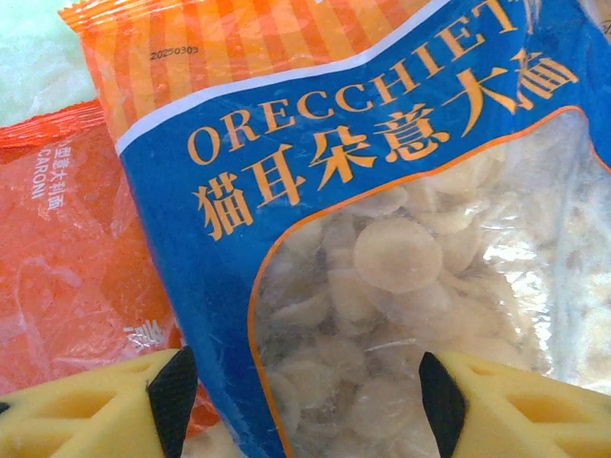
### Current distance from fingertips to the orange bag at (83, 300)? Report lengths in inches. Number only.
3.3

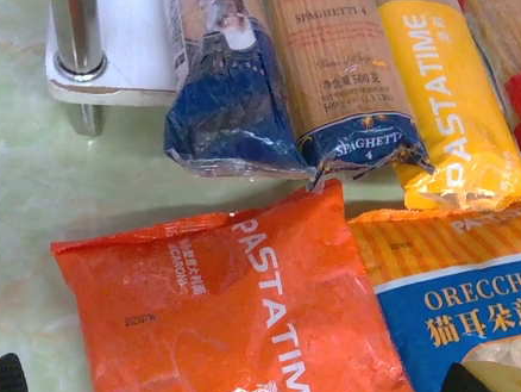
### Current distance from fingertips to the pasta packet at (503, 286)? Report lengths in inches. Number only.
10.2

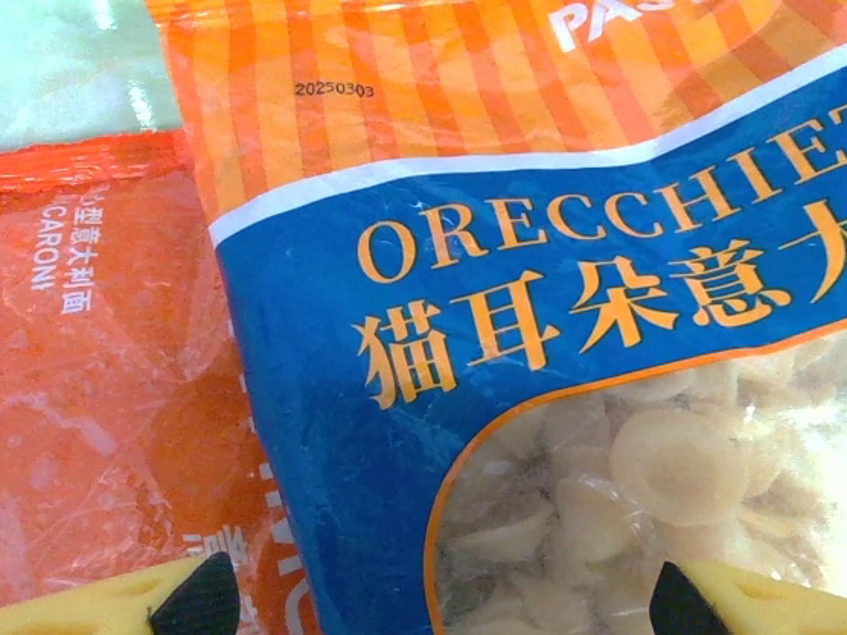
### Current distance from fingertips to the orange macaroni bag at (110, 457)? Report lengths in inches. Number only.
2.8

